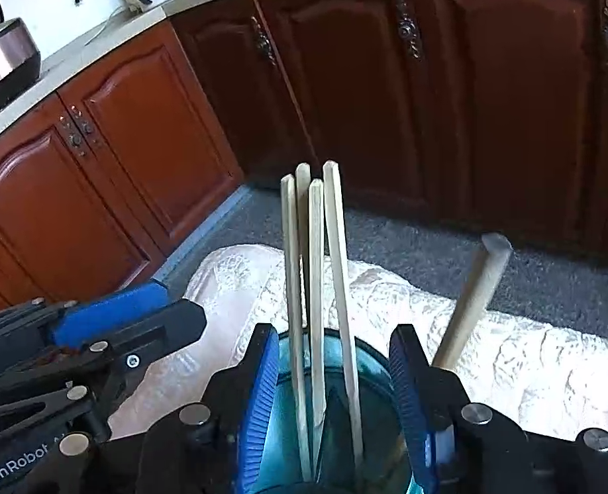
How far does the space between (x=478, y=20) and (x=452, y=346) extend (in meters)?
0.706

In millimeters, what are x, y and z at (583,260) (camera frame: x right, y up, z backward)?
(709, -40, -867)

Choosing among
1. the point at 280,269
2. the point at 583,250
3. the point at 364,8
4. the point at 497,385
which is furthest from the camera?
the point at 583,250

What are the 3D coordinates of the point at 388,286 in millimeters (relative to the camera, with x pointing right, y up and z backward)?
(68, -32, -323)

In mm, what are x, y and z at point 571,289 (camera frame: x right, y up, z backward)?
(645, -108, -836)

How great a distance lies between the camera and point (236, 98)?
1187 mm

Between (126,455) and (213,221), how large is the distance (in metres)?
1.416

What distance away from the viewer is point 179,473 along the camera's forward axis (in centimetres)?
6.6

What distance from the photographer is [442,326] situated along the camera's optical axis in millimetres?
284

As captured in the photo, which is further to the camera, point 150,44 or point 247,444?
point 150,44

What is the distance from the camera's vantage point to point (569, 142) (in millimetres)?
662

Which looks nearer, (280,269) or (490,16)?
(280,269)

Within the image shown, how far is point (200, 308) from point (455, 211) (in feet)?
3.145

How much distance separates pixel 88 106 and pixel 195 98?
0.370 m

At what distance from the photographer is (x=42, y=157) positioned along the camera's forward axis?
0.918 meters

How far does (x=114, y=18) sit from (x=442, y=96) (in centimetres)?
134.4

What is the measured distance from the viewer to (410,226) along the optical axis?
3.844 feet

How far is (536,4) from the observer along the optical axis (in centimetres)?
51.3

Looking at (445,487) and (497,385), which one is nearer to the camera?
(445,487)

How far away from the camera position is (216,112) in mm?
1308

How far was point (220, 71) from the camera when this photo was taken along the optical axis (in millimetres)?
1130

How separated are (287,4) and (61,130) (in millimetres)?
678

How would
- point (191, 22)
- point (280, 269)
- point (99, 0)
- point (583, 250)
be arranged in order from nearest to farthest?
point (280, 269) → point (583, 250) → point (191, 22) → point (99, 0)
